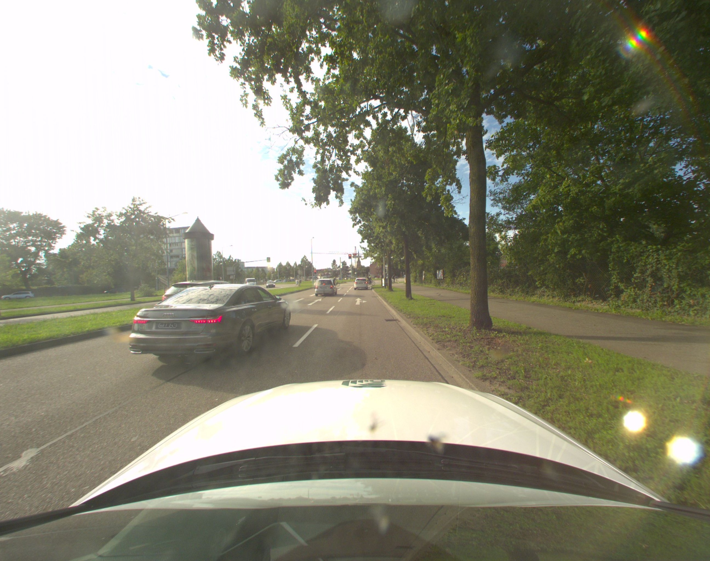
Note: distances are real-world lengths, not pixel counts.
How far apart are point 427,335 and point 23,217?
93.8 m

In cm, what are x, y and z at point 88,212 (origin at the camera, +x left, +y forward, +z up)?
(2493, 2441, 604)

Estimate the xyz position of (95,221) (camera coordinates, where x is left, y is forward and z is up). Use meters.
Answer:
(23.43, 23.50, 5.04)

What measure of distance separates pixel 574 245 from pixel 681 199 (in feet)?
10.4

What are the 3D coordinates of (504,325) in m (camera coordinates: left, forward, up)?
(-3.93, 7.21, -1.26)

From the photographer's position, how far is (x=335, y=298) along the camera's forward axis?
21.2 m

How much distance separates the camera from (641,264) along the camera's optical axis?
783cm

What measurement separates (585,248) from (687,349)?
18.2 feet

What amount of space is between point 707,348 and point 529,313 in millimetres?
4500

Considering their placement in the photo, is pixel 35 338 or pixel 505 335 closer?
pixel 505 335

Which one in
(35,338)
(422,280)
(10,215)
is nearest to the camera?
(35,338)

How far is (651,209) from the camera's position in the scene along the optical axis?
938 centimetres

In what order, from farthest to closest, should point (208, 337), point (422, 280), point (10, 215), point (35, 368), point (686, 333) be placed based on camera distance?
point (10, 215) → point (422, 280) → point (686, 333) → point (35, 368) → point (208, 337)

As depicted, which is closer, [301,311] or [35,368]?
[35,368]

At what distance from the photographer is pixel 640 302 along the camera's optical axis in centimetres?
760

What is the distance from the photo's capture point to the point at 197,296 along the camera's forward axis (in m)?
4.41

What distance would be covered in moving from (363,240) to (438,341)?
21.2 metres

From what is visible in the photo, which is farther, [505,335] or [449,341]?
[505,335]

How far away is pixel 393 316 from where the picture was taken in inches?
425

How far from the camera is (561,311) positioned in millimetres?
9018

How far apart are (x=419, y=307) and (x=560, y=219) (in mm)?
6339

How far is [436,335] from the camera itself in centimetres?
619

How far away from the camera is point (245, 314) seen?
18.0ft
